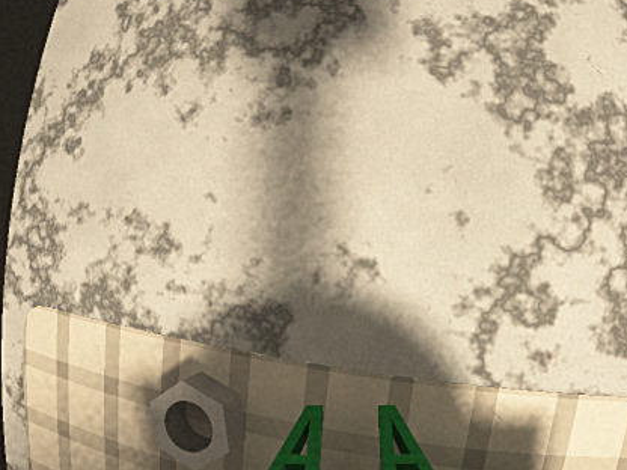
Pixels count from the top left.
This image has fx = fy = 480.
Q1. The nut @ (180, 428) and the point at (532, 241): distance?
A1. 123 millimetres

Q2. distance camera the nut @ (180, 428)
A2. 143 millimetres

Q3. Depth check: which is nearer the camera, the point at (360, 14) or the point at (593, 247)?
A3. The point at (593, 247)

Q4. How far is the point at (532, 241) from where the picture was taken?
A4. 127 millimetres

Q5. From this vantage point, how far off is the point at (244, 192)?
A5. 149 millimetres

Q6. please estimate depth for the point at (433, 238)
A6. 134 millimetres

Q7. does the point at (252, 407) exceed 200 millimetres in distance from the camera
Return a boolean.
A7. False

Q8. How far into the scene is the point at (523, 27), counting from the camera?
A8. 130 millimetres

